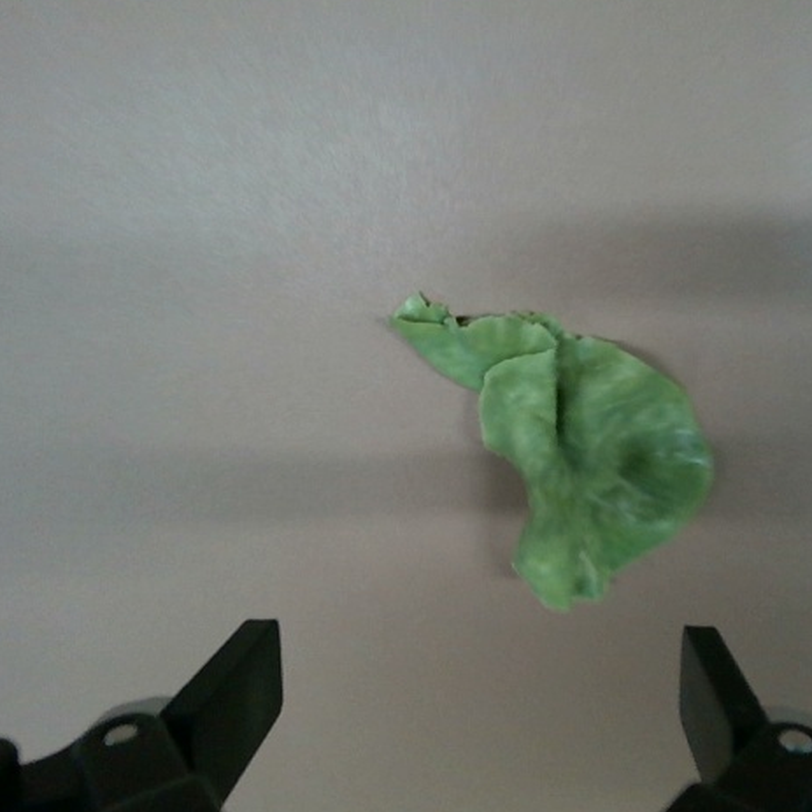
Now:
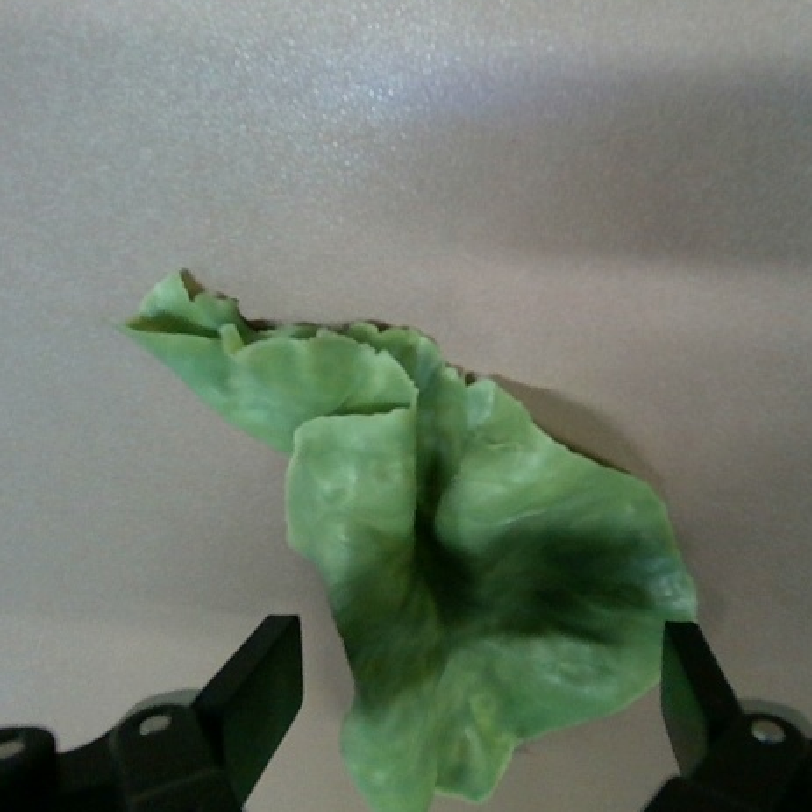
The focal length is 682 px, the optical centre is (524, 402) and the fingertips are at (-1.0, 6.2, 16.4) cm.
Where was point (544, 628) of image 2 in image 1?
[625, 486]
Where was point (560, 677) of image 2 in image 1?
[636, 517]
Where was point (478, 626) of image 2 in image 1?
[589, 485]
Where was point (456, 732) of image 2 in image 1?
[579, 555]
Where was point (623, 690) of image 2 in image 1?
[674, 521]
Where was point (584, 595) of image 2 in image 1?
[648, 461]
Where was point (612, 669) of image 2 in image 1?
[666, 509]
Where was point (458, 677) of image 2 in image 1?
[578, 520]
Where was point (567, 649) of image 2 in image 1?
[639, 499]
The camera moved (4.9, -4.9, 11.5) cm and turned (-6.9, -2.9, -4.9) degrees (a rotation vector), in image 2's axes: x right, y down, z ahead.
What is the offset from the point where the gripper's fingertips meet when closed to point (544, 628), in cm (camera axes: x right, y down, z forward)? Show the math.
Same point in image 1: (625, 486)
Lens distortion: small
Corrected for the turn = (625, 486) rotated by (6.9, 2.9, 4.9) degrees = (656, 414)
Disparity in y = 414 − 628 = -214 px
Pixels from centre = 414 − 402 = 12 px
Depth = (focal length × move down − pixels from centre × move ahead) ÷ disparity = (682 × (-4.9) − 12 × 11.5) ÷ (-214) = (-3341.8 − 138) ÷ (-214) = -3479.8 ÷ (-214) = 16.3 cm
Right of the camera = (x − centre x) × depth ÷ focal length = (544 − 524) × 16.3 ÷ 682 = 0.5 cm
Down from the camera = (y − centre y) × depth ÷ focal length = (628 − 402) × 16.3 ÷ 682 = 5.4 cm
From the fingertips = (right, down, depth) − fingertips = (0.5, 5.4, 16.3) − (-1.0, 6.2, 16.4) = (1.5, -0.8, -0.1) cm
Between the fingers? yes
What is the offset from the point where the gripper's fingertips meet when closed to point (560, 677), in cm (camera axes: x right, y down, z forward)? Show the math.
Same point in image 1: (636, 517)
Lens distortion: small
Corrected for the turn = (636, 517) rotated by (6.9, 2.9, 4.9) degrees = (663, 445)
Disparity in y = 445 − 677 = -232 px
Pixels from centre = 445 − 402 = 43 px
Depth = (focal length × move down − pixels from centre × move ahead) ÷ disparity = (682 × (-4.9) − 43 × 11.5) ÷ (-232) = (-3341.8 − 494.5) ÷ (-232) = -3836.3 ÷ (-232) = 16.5 cm
Right of the camera = (x − centre x) × depth ÷ focal length = (560 − 524) × 16.5 ÷ 682 = 0.9 cm
Down from the camera = (y − centre y) × depth ÷ focal length = (677 − 402) × 16.5 ÷ 682 = 6.7 cm
From the fingertips = (right, down, depth) − fingertips = (0.9, 6.7, 16.5) − (-1.0, 6.2, 16.4) = (1.9, 0.5, 0.1) cm
Between the fingers? yes
